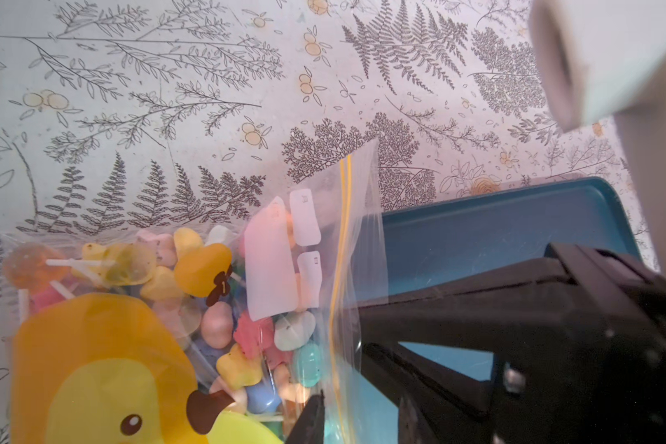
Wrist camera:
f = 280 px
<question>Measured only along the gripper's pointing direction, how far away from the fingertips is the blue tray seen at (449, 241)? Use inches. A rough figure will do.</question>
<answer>6</answer>
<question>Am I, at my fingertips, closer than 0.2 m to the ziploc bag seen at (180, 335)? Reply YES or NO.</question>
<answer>YES.</answer>
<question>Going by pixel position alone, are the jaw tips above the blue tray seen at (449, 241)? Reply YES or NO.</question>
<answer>NO.</answer>
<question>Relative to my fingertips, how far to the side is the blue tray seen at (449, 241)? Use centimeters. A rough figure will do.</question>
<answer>right 7</answer>
